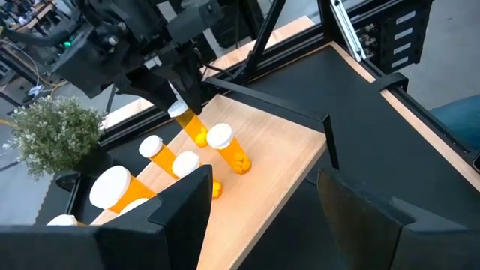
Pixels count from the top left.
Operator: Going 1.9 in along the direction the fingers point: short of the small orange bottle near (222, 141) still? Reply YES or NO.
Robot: YES
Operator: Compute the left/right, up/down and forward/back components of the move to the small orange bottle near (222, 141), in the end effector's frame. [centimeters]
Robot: Left: 2.9 cm, then down: 2.5 cm, then forward: 11.6 cm
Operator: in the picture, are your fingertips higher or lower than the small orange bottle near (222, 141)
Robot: Lower
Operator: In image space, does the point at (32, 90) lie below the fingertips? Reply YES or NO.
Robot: NO
